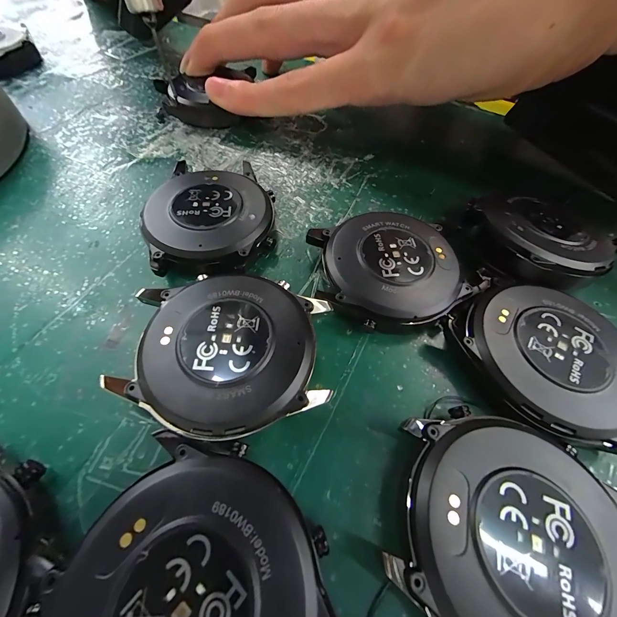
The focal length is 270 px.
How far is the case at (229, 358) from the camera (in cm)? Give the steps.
Opposite edges: (106, 390), (330, 390)
Real size ≈ 6.0 cm
Size in pixels = 330 - 106 = 224 px
Distance from the camera = focal length * real size / size in pixels = 270 * 6.0 / 224 = 7.2 cm
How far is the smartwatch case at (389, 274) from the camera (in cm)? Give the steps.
Opposite edges: (316, 293), (468, 292)
Real size ≈ 5.0 cm
Size in pixels = sqrt((468 - 316)^2 + (293 - 292)^2) = 152 px
Distance from the camera = focal length * real size / size in pixels = 270 * 5.0 / 152 = 8.9 cm
